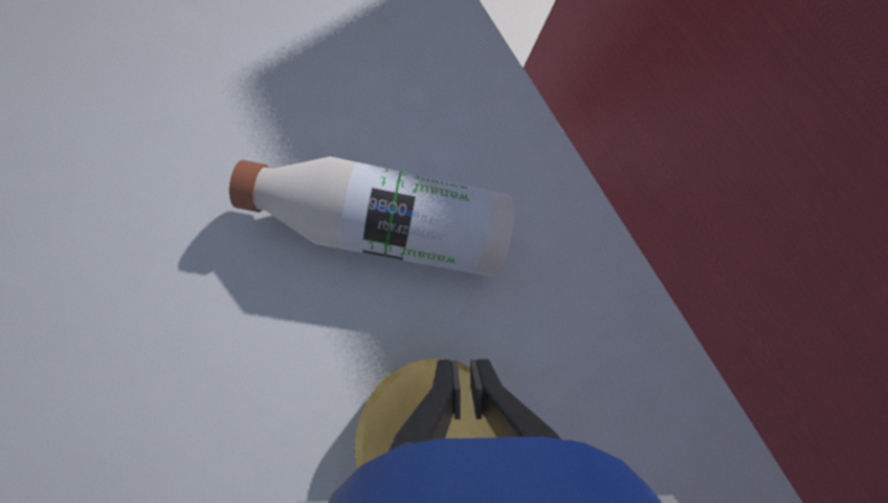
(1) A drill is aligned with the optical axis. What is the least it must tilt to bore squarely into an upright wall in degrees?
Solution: 68
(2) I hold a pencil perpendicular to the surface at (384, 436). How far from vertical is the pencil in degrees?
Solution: 0
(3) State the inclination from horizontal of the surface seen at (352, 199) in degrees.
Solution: 16
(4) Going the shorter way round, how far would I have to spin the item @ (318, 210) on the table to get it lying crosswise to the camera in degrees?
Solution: 8
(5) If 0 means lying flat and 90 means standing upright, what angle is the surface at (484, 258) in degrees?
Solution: 58
